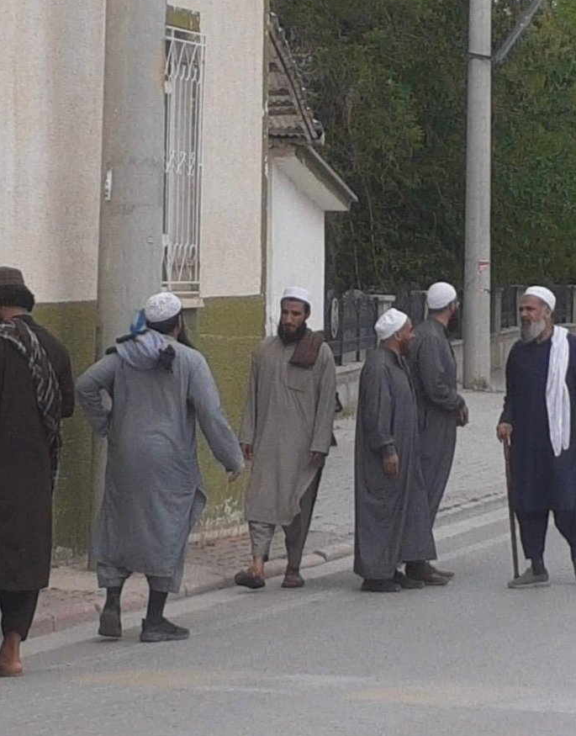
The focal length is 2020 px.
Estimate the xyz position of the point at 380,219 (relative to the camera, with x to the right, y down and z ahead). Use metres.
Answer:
(1.48, -2.36, 32.24)

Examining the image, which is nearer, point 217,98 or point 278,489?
point 278,489

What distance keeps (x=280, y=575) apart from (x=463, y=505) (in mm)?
4099

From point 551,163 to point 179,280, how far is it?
19301mm

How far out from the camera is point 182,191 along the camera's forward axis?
1364 centimetres

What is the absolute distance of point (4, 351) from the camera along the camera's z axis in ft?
29.0

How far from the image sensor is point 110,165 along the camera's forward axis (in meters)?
12.0

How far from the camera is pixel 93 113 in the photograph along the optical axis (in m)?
12.7

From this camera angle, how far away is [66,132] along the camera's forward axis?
12.5 m

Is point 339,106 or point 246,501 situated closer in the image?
point 246,501

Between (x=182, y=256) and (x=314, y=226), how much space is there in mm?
11094

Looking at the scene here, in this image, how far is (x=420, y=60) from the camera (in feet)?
101

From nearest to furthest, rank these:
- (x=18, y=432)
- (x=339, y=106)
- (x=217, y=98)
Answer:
(x=18, y=432) < (x=217, y=98) < (x=339, y=106)

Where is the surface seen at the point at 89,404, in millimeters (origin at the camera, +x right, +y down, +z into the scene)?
(-983, 179, 10011)

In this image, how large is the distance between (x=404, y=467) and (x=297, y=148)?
10505mm

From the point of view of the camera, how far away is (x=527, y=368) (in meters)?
12.0

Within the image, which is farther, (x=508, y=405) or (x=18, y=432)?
(x=508, y=405)

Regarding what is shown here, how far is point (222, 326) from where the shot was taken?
1428cm

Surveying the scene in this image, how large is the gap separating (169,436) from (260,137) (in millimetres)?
5458

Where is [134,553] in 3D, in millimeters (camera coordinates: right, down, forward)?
(-756, 913, 9954)

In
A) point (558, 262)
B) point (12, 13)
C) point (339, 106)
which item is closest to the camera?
point (12, 13)

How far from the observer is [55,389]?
9029 mm

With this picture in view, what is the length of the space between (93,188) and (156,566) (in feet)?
11.6
